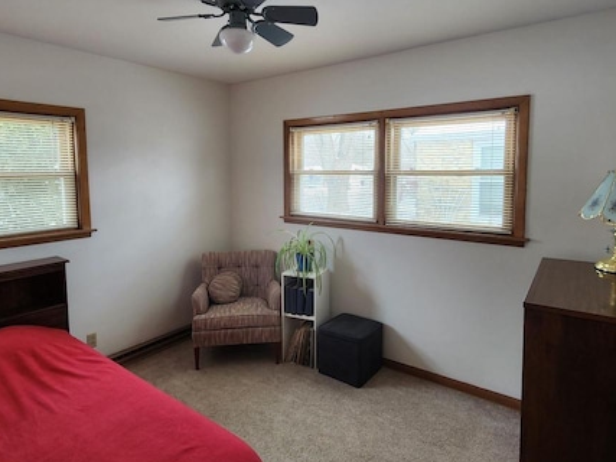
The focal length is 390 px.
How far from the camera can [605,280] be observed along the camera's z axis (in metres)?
1.93

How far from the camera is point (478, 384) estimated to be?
116 inches

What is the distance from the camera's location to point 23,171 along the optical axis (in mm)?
2760

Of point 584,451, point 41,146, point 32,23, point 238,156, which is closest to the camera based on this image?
point 584,451

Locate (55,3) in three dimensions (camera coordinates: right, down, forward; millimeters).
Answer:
(-1404, -1269, 2085)

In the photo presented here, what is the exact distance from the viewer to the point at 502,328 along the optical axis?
2.77 m

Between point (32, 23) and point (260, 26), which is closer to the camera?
point (260, 26)

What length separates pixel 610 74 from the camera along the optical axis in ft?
7.35

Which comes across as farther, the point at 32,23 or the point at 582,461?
the point at 32,23

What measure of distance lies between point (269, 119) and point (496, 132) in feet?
6.97

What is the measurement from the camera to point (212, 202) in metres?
4.12

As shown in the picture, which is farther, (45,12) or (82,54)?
(82,54)

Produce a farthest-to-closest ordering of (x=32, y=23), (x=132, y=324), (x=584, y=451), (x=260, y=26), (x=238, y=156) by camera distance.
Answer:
(x=238, y=156), (x=132, y=324), (x=32, y=23), (x=260, y=26), (x=584, y=451)

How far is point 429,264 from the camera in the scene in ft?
9.95

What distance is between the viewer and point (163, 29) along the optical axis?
2.48m

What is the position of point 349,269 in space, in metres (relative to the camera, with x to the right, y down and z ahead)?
(0.37, 0.32, 3.48)

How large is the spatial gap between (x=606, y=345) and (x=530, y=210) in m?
1.25

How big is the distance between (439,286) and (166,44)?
2.72 meters

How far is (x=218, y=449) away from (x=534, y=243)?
2246mm

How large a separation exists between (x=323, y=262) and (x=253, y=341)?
0.91 meters

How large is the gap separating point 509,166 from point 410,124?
801 millimetres

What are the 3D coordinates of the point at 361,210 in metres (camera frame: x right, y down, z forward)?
(0.47, -0.20, 3.42)

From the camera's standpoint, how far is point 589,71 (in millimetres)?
2297
